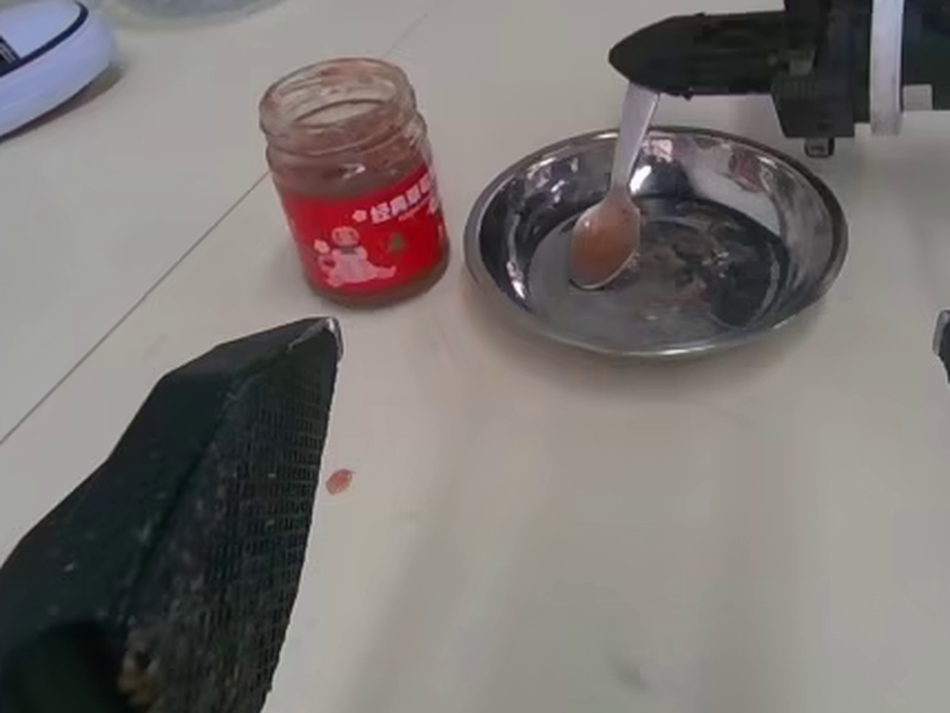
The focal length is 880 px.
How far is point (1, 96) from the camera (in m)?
0.448
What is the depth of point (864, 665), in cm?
21.5
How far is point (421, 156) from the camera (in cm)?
31.3
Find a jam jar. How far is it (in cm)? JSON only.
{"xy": [344, 129], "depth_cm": 29.0}
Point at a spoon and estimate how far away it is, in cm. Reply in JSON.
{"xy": [605, 233], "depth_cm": 33.5}
